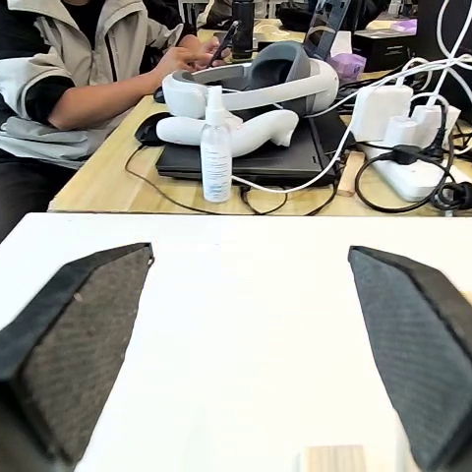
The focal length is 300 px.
Q1. Could you tell me whether the spray bottle would fit into a gap 2.3 centimetres wide?
A1. nope

Q2. Along its longest axis, how long is the spray bottle in centimeters? Leave out the unit.
A2. 13.6

